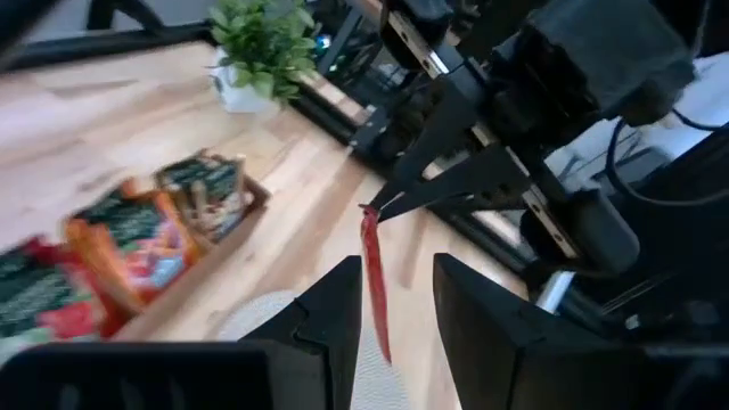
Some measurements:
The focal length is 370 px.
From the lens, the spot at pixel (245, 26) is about 47 cm away.
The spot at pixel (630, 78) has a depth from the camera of 13 cm.
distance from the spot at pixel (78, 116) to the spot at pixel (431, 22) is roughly 38 cm
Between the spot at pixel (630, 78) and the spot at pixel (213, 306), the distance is 33 cm.
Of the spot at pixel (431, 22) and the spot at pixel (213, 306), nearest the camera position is the spot at pixel (431, 22).
